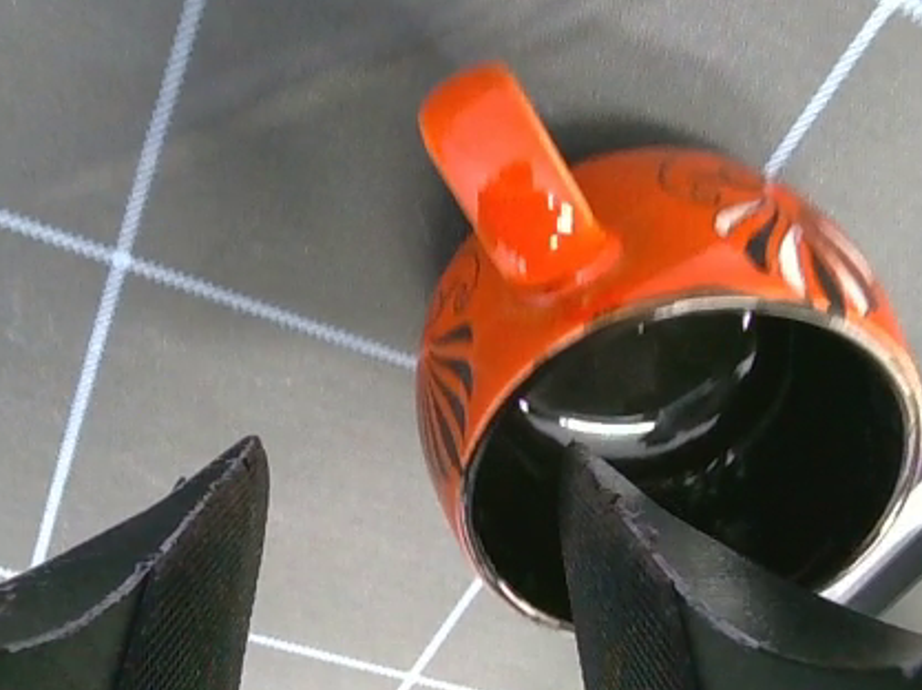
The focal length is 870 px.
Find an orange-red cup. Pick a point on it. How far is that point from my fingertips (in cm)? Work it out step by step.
Where the fingertips would meet: at (411, 464), depth ≈ 14.9 cm
Orange-red cup: at (668, 350), depth ≈ 17.1 cm
Ahead = object depth - fingertip depth = 17.1 - 14.9 = 2.2 cm
Right of the fingertips ≈ 5.0 cm
Down from the fingertips ≈ -2.0 cm
Total distance = sqrt(ahead^2 + right^2 + down^2) = sqrt(2.2^2 + 5.0^2 + (-2.0)^2) = 5.8 cm
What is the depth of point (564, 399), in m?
0.17
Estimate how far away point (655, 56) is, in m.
0.15
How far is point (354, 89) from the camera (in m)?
0.16
